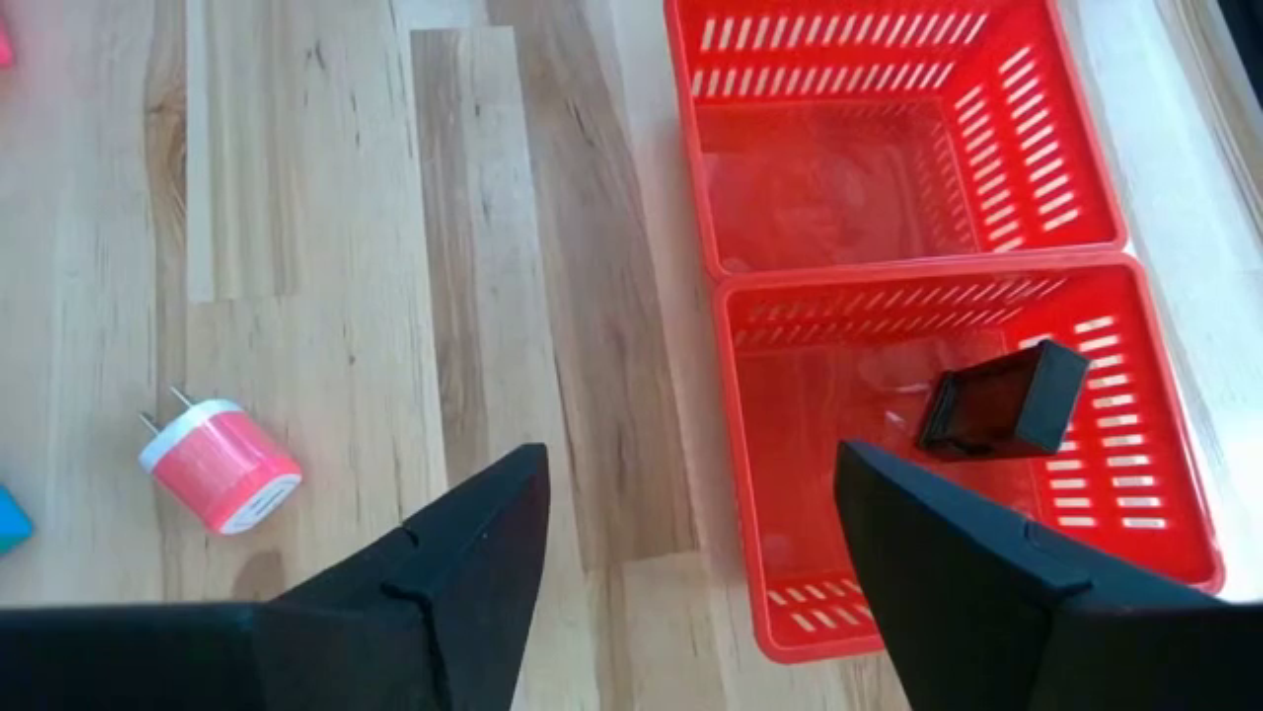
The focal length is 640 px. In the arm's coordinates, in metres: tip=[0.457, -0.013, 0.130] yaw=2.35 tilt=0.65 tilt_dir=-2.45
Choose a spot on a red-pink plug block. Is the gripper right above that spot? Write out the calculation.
Red-pink plug block: at (212, 457)
Where the gripper would land: (645, 506)
Gap right in the image ≈ -0.139 m
Gap up in the image ≈ 0.011 m
Image right, in the arm's axes = (cos(yaw), sin(yaw)) = (cos(2.35), sin(2.35)) = (-0.703, 0.711)
Image up, in the arm's axes = (-sin(yaw), cos(yaw)) = (-0.711, -0.703)
Move = gap right × image right + gap up × image up = -0.139 × (-0.703, 0.711) + 0.011 × (-0.711, -0.703) = (0.090, -0.107) m
Target = tip + move = (0.457, -0.013) + (0.090, -0.107) = (0.547, -0.120) m
Distance to move = √(0.090² + (-0.107)²) = 0.140 m
Lined up (within 0.02 m)? 0.140 ≥ 0.02, so no
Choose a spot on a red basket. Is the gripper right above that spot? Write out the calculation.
Red basket: at (889, 137)
Where the gripper would land: (645, 506)
Gap right in the image ≈ 0.109 m
Gap up in the image ≈ 0.163 m
Image right, in the arm's axes = (cos(yaw), sin(yaw)) = (cos(2.35), sin(2.35)) = (-0.703, 0.711)
Image up, in the arm's axes = (-sin(yaw), cos(yaw)) = (-0.711, -0.703)
Move = gap right × image right + gap up × image up = 0.109 × (-0.703, 0.711) + 0.163 × (-0.711, -0.703) = (-0.193, -0.037) m
Target = tip + move = (0.457, -0.013) + (-0.193, -0.037) = (0.264, -0.050) m
Distance to move = √((-0.193)² + (-0.037)²) = 0.197 m
Lined up (within 0.02 m)? 0.197 ≥ 0.02, so no
